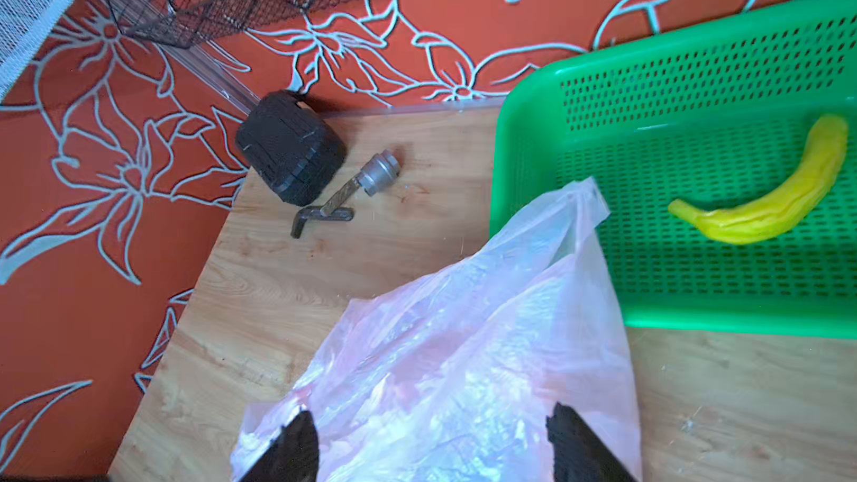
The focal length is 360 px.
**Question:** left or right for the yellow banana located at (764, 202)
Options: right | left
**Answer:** right

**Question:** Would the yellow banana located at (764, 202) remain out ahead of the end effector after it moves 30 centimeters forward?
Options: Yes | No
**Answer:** No

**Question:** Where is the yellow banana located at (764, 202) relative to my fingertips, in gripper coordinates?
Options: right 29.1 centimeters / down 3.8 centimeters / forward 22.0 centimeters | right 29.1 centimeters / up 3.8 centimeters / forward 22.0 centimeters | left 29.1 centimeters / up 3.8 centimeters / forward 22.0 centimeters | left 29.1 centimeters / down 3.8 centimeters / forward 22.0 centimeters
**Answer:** right 29.1 centimeters / down 3.8 centimeters / forward 22.0 centimeters

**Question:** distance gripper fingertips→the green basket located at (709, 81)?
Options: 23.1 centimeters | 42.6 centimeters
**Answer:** 42.6 centimeters

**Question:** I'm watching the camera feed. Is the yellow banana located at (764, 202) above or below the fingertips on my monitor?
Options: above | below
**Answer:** above

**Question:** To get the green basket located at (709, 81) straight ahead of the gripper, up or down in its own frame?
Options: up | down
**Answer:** up

